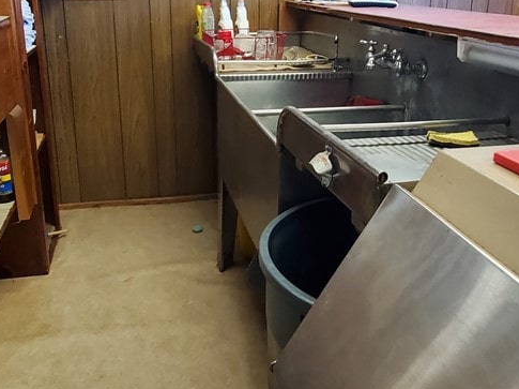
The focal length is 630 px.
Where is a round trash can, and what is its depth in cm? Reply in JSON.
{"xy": [299, 270], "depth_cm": 170.1}
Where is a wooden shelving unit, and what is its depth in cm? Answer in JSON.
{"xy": [35, 94], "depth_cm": 266.0}
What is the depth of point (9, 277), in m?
2.44
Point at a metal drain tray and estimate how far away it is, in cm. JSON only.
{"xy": [371, 154], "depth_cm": 129.7}
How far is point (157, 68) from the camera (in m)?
2.89
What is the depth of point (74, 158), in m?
2.95
